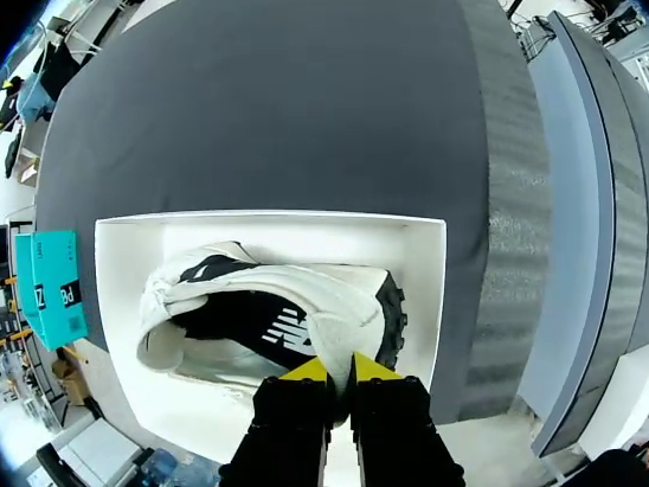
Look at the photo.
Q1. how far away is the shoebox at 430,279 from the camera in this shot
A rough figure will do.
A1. 17cm

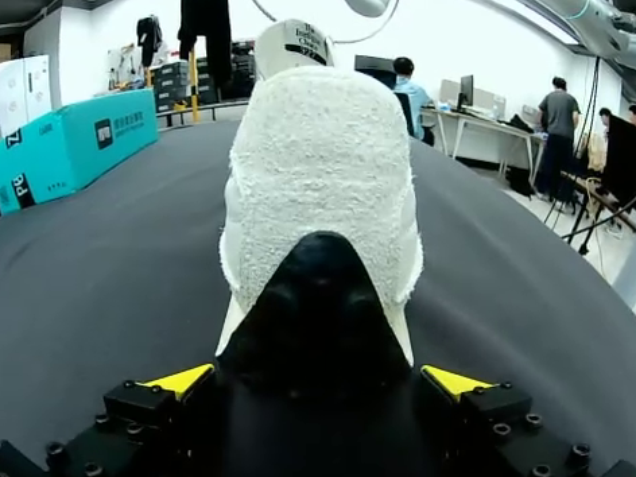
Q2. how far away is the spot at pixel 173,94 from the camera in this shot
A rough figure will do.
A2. 234cm

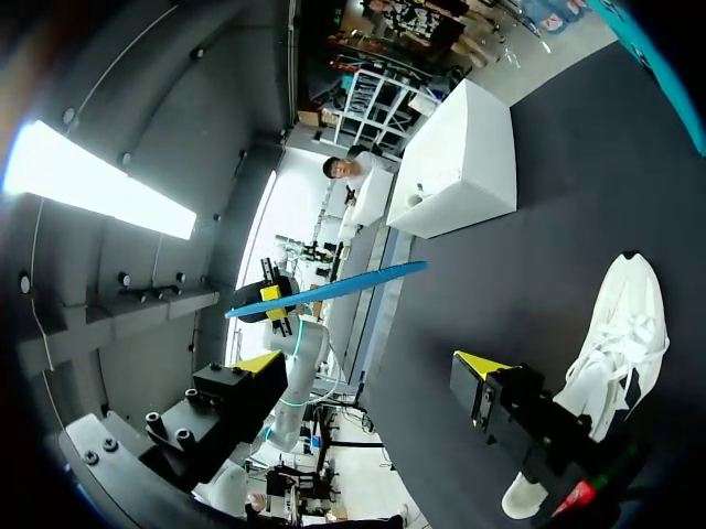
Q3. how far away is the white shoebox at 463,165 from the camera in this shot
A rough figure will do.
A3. 33cm

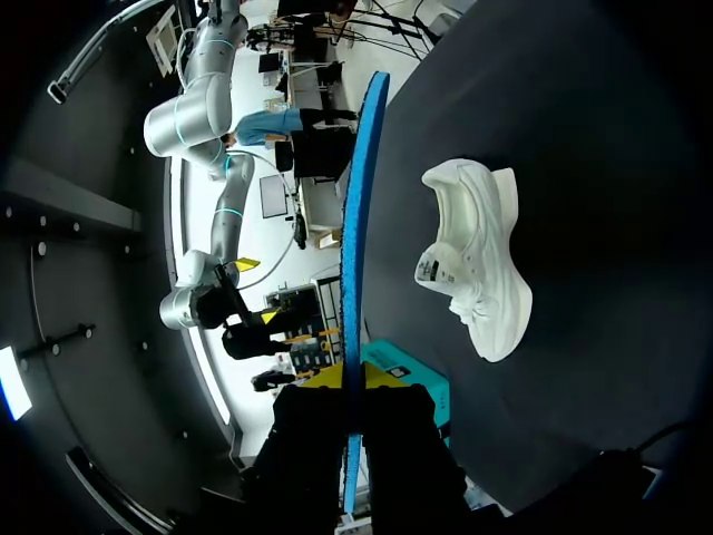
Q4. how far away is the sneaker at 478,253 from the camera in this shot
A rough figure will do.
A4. 24cm

